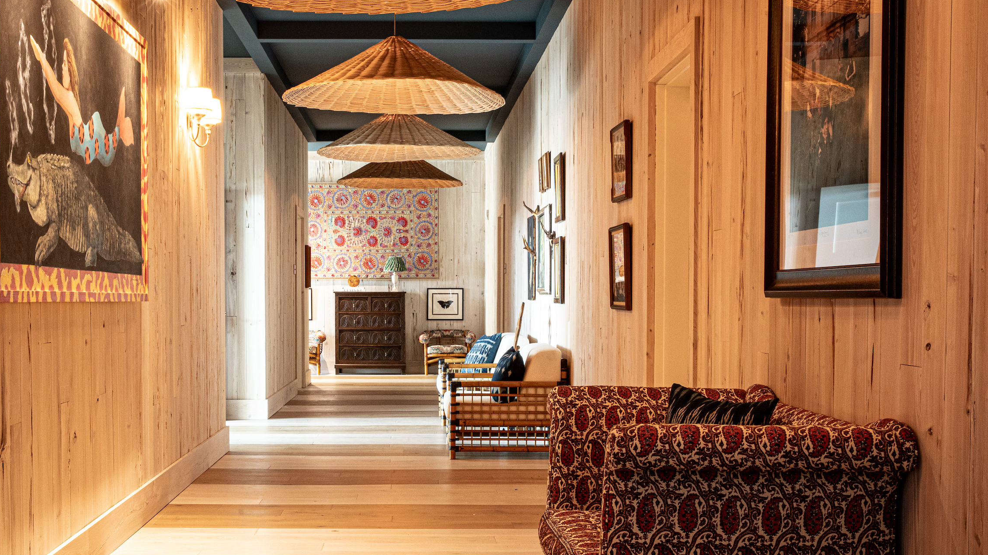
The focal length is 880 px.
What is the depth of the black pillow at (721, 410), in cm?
254.9
